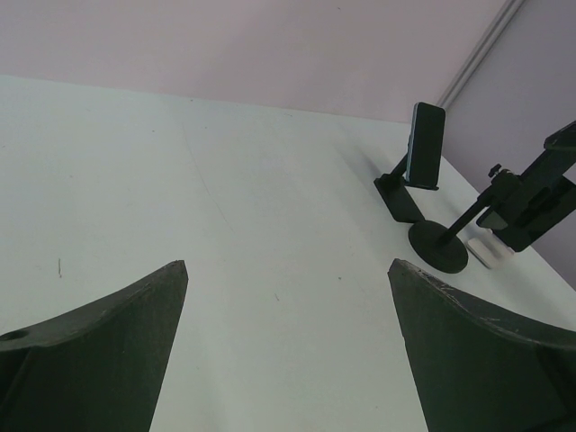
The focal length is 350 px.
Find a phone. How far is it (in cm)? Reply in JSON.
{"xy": [428, 117], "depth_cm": 62.4}
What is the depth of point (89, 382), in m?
0.079
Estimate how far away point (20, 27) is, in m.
0.518
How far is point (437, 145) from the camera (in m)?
0.639
